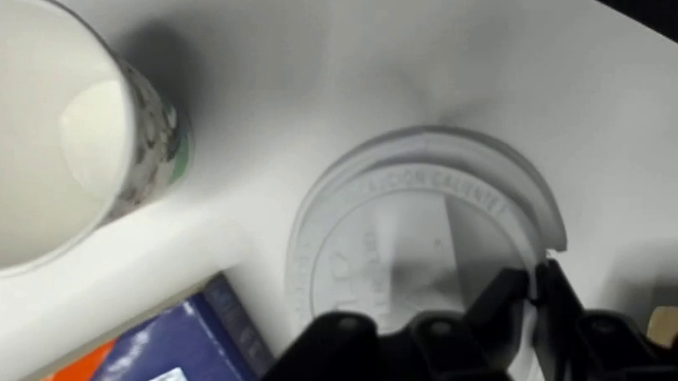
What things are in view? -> A paper cup, white plastic lids, a blue and orange box, part of a tan object and a black gripper are in view.
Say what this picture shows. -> It shows a black gripper at a white plastic cup lid on a pale surface, near a paper cup and a blue and orange box.
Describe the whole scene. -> A black gripper is over a white plastic cup lid on a pale surface, with what looks like a second lid partly showing beneath it. An open paper cup with a patterned outside stands at the upper left, and a blue and orange box is at the lower left. A bit of a tan object shows at the right edge.
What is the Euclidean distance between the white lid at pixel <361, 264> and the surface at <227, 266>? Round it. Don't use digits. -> Fourteen centimetres
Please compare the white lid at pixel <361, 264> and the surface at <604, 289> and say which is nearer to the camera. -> The white lid at pixel <361, 264>
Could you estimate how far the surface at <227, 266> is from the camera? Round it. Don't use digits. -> Thirty-one centimetres
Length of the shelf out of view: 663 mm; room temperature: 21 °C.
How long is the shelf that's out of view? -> 663 mm
